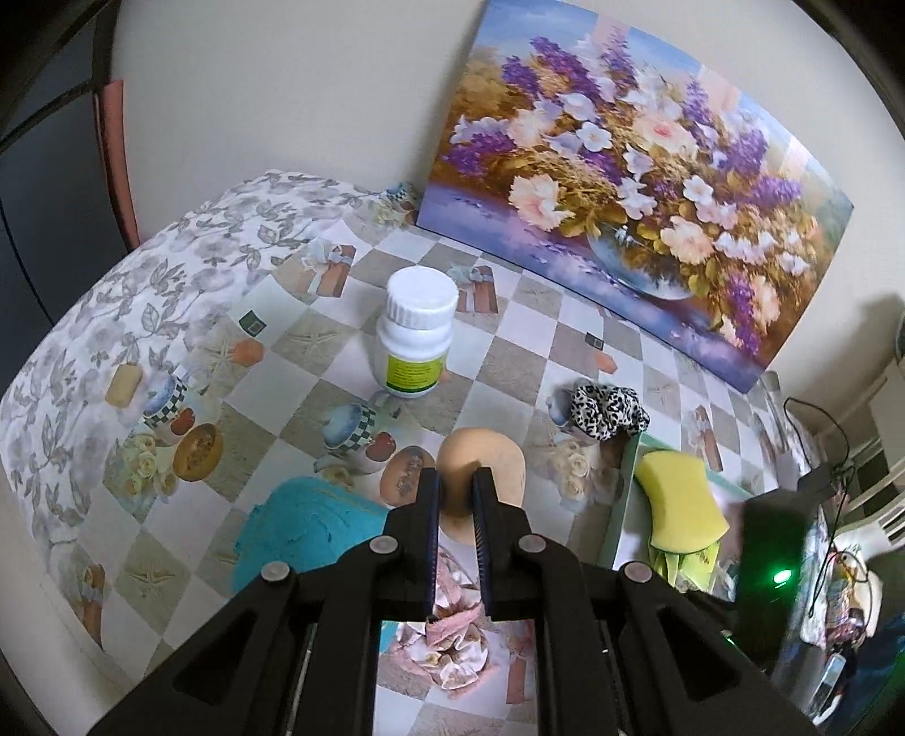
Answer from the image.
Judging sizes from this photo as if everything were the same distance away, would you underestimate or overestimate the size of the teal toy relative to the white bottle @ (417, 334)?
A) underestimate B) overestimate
B
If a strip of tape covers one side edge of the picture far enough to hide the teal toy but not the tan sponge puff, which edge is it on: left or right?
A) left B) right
A
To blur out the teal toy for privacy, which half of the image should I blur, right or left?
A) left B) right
A
